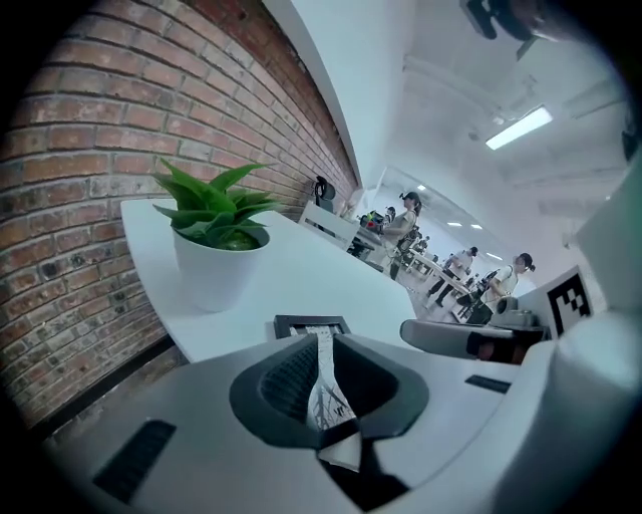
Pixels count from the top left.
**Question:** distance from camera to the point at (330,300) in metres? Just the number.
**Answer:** 0.30

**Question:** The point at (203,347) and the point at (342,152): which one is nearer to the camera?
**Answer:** point at (203,347)

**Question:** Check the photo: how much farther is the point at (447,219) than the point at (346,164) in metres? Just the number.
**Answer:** 1.68

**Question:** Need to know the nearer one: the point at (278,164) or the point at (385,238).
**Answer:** point at (278,164)

